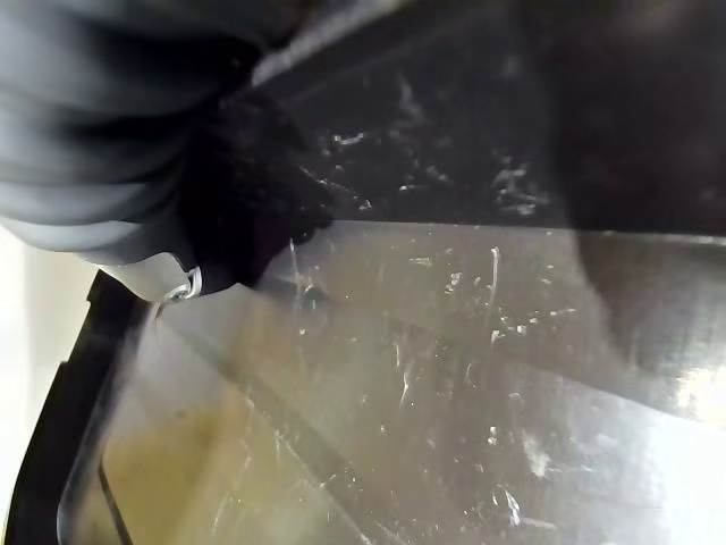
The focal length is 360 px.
Q: What's the z-distance of pixel [466, 17] from the camera?
A: Roughly 35 millimetres.
Q: Say the depth of pixel [396, 192].
A: Roughly 68 millimetres.
Q: How much distance lies between pixel [516, 271] and pixel [466, 17], point to point?
A: Roughly 39 millimetres.
Q: Checking: how far is pixel [427, 191] from pixel [577, 211]?
A: Roughly 23 millimetres.
Q: How far does pixel [396, 192] sit from pixel [574, 387]?
A: Roughly 43 millimetres.
Q: depth check: pixel [516, 271] vs pixel [289, 525], which is farther
A: Pixel [289, 525].
Q: Say the depth of pixel [427, 191].
A: Roughly 64 millimetres.
